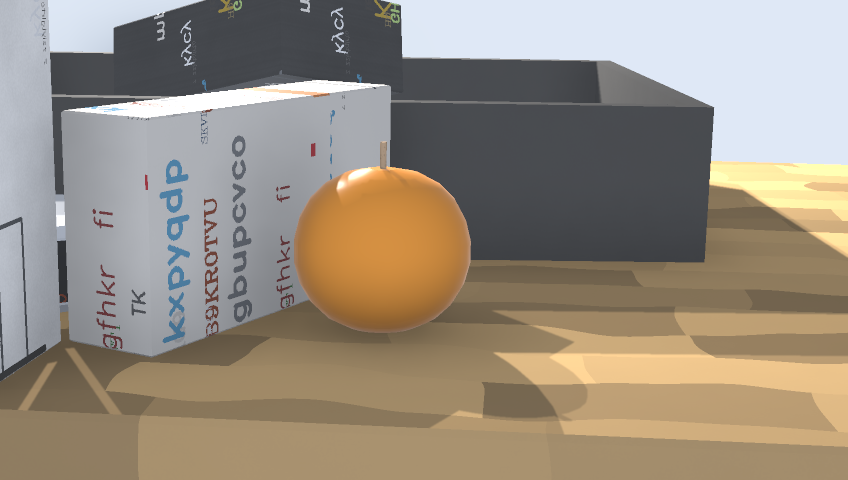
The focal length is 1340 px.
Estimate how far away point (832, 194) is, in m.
0.848
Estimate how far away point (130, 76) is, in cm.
80.4
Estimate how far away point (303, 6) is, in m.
0.725
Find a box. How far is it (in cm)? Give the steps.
Position in the image: (201, 205)
Endpoints: (215, 92), (243, 323)
Span in pixels = √((243 - 215)² + (323 - 92)²) = 233 px
Actual span ≈ 9.2 cm
Depth = focal length · actual span / span in pixels = 1340 · 9.2 / 233 = 52.9 cm
